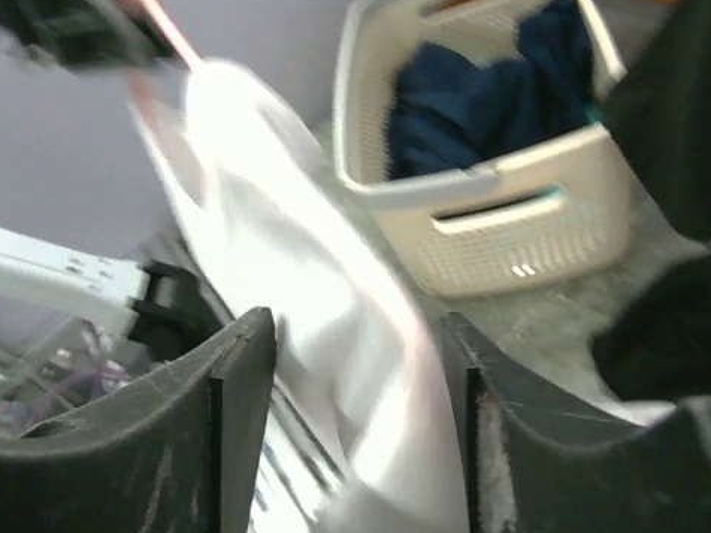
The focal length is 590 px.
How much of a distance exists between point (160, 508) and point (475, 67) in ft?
2.087

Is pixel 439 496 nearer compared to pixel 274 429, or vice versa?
pixel 439 496

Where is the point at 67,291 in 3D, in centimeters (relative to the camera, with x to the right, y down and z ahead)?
(-27.7, 2.4, 57.5)

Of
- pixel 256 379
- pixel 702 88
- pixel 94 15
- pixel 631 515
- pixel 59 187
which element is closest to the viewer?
pixel 631 515

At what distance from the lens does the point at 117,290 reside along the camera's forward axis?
592mm

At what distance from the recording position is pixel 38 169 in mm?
784

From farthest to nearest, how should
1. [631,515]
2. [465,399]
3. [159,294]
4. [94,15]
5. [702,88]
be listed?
[159,294] > [702,88] > [94,15] > [465,399] > [631,515]

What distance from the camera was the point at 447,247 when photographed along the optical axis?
1.806 ft

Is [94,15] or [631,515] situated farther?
[94,15]

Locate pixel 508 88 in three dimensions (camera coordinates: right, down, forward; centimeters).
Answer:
(16.3, -18.9, 61.1)

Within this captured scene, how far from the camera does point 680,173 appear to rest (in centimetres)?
38.3

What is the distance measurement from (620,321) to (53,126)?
716mm

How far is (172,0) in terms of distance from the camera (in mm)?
760

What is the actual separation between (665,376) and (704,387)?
3.0cm

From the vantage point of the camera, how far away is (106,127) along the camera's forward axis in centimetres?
80.2

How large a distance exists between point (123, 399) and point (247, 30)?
83.3 cm

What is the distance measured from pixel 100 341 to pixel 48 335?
0.257 ft

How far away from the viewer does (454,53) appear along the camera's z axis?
717mm

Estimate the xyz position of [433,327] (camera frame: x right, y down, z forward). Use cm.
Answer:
(8.5, 6.6, 63.2)

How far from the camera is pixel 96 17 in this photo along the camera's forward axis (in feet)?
0.834

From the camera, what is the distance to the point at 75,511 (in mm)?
55

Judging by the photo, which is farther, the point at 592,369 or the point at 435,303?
the point at 435,303

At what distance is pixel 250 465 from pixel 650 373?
461 millimetres
